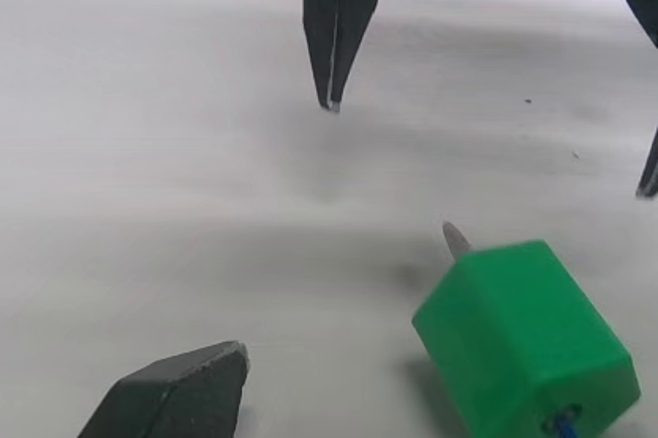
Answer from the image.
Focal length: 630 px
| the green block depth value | 10 centimeters |
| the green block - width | 3 centimeters |
